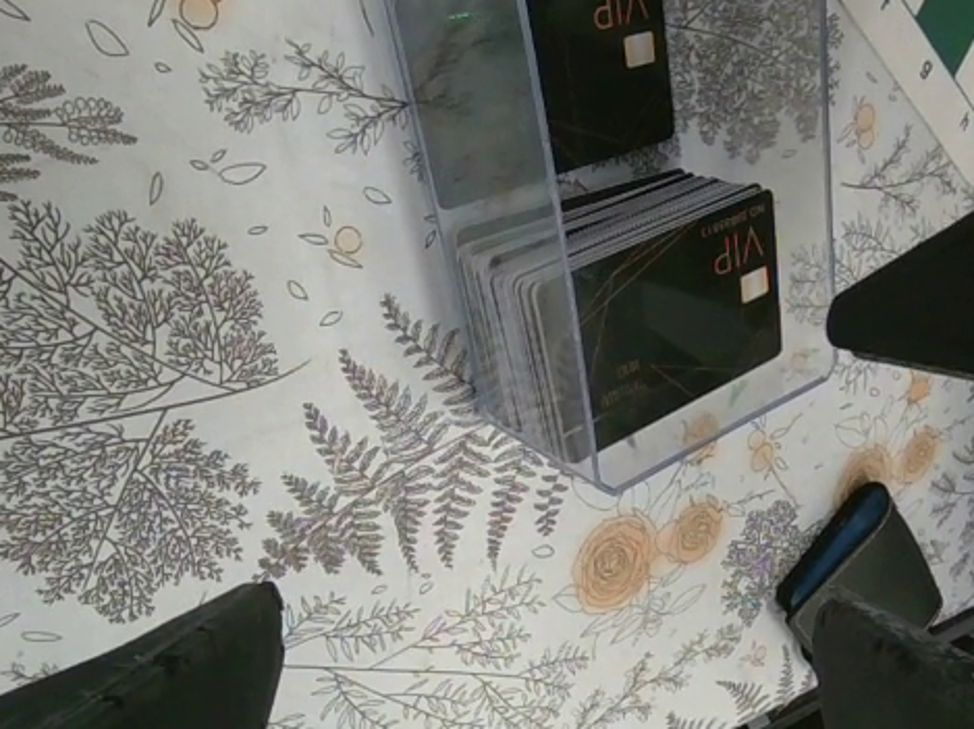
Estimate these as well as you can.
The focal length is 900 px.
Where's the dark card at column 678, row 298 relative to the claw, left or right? right
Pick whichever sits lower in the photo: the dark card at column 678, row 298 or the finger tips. the finger tips
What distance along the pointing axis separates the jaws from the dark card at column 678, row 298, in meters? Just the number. 0.123
